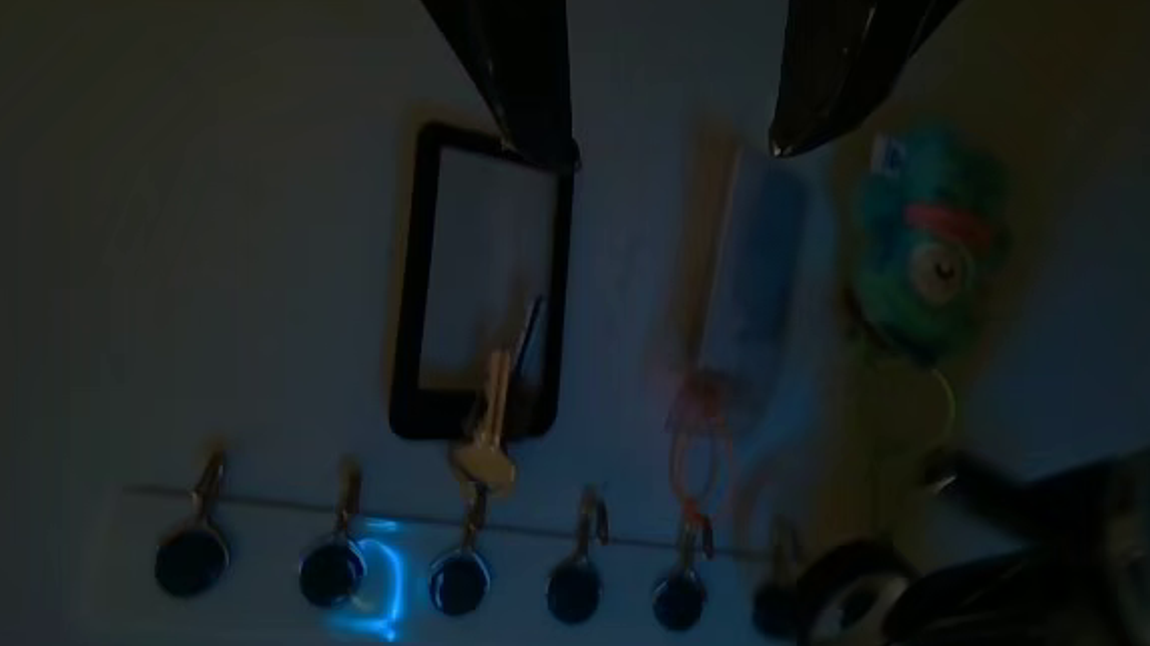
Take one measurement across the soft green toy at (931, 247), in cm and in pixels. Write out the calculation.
True span ≈ 10.5 cm
Opposite edges: (924, 363), (940, 127)
Span in the image = √((940 - 924)² + (363 - 127)²) = 237 px
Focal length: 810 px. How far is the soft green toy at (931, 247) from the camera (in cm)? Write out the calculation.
Depth = focal length × true span / span in the image = 810 × 10.5 / 237 = 35.9 cm
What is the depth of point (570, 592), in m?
0.300
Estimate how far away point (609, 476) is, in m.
0.313
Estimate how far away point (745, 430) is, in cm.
33.3
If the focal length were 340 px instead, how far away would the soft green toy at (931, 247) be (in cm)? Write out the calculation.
Depth = focal length × true span / span in the image = 340 × 10.5 / 237 = 15.1 cm
